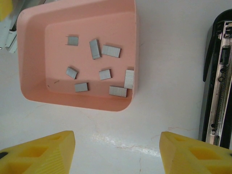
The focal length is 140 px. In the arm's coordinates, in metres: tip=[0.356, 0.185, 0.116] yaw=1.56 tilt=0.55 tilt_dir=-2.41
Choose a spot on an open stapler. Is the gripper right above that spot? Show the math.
Open stapler: pixel (217, 72)
Going straight down, the gripper lands at: (146, 107)
Offset right in the picture: about 0.071 m
Offset up in the picture: about 0.045 m
Picture right, in the arm's axes = (cos(yaw), sin(yaw)) = (cos(1.56), sin(1.56)) = (0.011, 1.000)
Picture up, in the arm's axes = (-sin(yaw), cos(yaw)) = (-1.000, 0.011)
Move = offset right * picture right + offset up * picture up = 0.071 * (0.011, 1.000) + 0.045 * (-1.000, 0.011) = (-0.044, 0.071) m
Target = tip + move = (0.356, 0.185) + (-0.044, 0.071) = (0.312, 0.256) m
Distance to move = sqrt((-0.044)^2 + 0.071^2) = 0.084 m
Lined up (within 0.02 m)? 0.084 >= 0.02, so no
